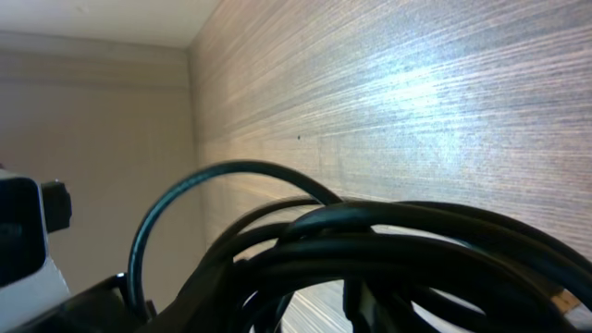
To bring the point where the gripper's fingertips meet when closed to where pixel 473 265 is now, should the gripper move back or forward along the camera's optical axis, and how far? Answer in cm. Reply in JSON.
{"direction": "back", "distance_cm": 2.3}

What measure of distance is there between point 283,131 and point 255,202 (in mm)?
174

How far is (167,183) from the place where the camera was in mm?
872

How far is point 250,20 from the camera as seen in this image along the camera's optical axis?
49.6 cm

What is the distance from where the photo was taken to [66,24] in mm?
668

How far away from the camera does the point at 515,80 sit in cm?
18.6

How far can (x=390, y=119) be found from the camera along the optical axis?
27.2 cm

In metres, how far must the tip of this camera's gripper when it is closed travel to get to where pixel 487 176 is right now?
0.18

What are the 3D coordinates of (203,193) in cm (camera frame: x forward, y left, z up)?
(88.2, 26.4, -8.3)

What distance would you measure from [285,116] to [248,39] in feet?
0.57

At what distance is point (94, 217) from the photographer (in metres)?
0.79

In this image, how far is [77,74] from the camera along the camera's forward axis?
753 millimetres

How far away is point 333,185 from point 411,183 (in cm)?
10.9

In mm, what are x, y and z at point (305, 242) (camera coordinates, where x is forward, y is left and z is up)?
(87, -4, -22)

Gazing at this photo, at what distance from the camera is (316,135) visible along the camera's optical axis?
1.217 feet

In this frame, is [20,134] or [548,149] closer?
[548,149]

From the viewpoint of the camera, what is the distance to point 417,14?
23.7cm

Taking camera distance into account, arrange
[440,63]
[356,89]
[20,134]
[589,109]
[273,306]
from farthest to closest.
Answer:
[20,134], [356,89], [440,63], [589,109], [273,306]

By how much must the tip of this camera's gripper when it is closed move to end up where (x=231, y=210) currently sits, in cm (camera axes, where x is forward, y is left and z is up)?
(58.8, 13.9, -6.7)

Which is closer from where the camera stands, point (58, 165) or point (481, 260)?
point (481, 260)

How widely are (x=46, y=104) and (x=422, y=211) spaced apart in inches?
36.44

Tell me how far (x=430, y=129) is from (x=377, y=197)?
0.285 ft

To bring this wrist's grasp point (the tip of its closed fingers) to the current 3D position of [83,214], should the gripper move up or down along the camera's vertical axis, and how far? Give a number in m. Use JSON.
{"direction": "down", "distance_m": 0.092}

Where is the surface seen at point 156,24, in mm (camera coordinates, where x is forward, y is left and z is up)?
(696, 318, 330)

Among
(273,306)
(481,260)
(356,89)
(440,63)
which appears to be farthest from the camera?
(356,89)

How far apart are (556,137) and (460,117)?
0.06 m
